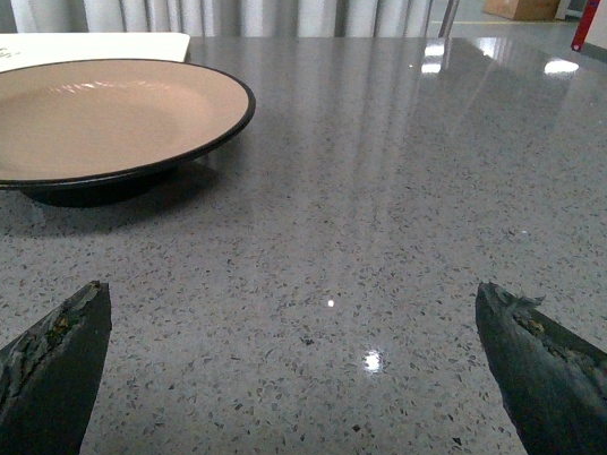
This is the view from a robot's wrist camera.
Lining my fingers up with the plate at (42, 129) takes a sideways move of 161mm left.
For the fingertips to be even with the plate at (42, 129), the arm must advance 239mm.
